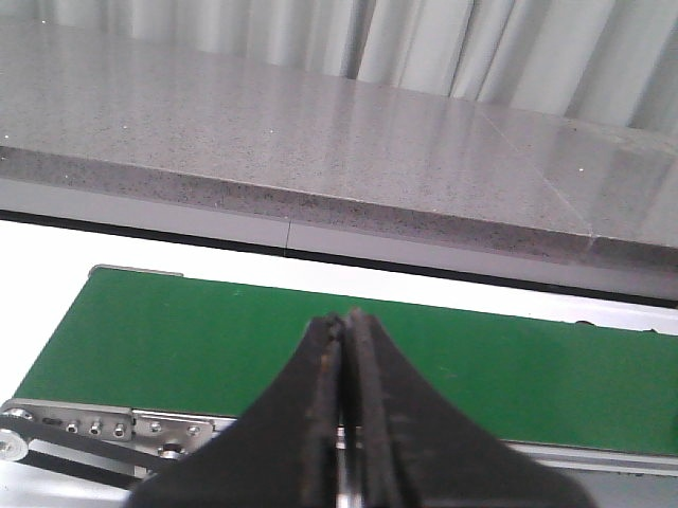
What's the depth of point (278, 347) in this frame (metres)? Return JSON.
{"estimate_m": 0.414}
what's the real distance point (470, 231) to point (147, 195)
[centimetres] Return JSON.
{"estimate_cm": 39.1}
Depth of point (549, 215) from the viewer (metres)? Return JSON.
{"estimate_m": 0.682}
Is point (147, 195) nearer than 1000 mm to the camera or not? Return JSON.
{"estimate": true}
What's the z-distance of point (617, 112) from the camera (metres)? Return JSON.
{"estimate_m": 1.292}
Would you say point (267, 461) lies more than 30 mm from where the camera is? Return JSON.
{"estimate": true}
